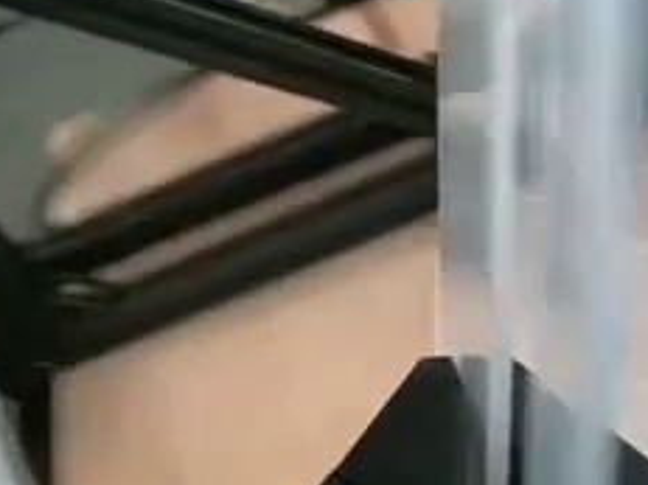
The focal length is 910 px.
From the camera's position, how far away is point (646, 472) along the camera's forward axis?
7.2 centimetres

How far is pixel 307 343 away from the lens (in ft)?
1.14

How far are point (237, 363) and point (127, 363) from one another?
52 mm

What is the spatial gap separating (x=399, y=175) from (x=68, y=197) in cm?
17.0

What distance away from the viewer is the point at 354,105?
33.7 centimetres

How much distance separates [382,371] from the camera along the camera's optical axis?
0.33m

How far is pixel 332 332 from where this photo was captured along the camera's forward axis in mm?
348

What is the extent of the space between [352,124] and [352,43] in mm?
68

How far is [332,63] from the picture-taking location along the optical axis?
324mm

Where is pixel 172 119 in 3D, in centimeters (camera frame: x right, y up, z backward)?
(-7.7, 6.3, -47.1)

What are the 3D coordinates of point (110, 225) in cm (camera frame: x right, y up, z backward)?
(-9.3, 0.8, -40.8)

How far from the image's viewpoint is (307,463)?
1.026 ft

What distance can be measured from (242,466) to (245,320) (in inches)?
2.60

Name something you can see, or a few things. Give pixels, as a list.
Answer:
- bin (534, 335)

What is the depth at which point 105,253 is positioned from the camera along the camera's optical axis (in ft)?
1.33
